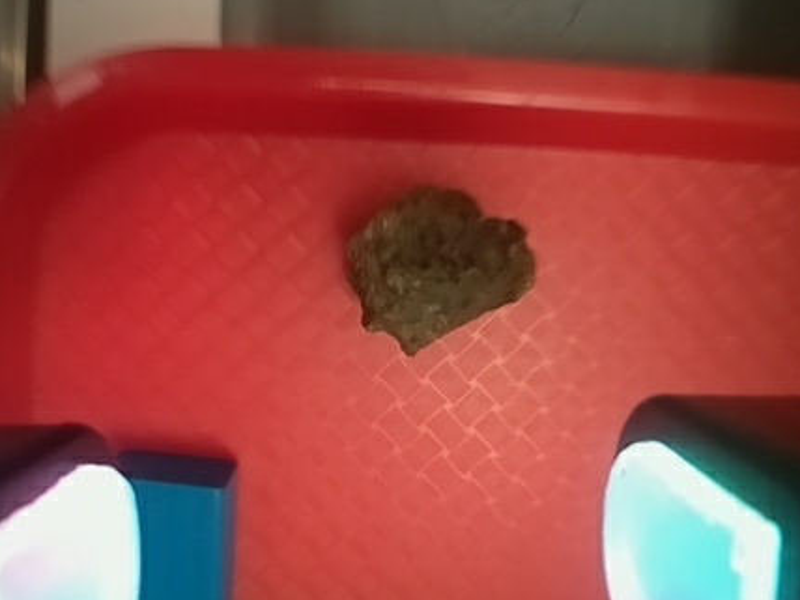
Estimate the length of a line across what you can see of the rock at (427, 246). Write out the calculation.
Physical size: about 3.2 cm
Endpoints: (402, 197), (467, 321)
Size in pixels = sqrt((467 - 402)^2 + (321 - 197)^2) = 140 px
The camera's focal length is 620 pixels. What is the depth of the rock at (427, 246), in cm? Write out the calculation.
Distance from the camera = focal length * physical size / size in pixels = 620 * 3.2 / 140 = 14.2 cm
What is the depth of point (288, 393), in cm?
16.5
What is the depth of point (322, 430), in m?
0.17
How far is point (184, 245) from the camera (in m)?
0.16
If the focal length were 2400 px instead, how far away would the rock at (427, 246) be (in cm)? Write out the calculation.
Distance from the camera = focal length * physical size / size in pixels = 2400 * 3.2 / 140 = 54.9 cm
